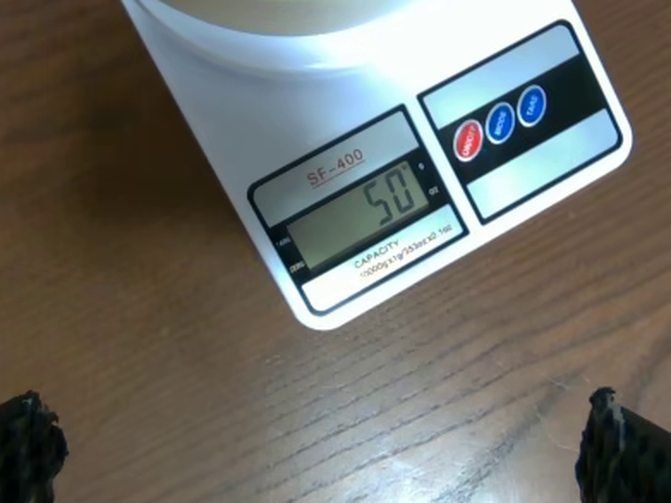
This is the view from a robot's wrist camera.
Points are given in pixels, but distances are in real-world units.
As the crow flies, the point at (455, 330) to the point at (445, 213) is 5 centimeters.
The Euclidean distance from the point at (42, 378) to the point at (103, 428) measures 3 centimeters.
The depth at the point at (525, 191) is 22 centimeters.
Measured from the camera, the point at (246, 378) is 22 centimeters away.
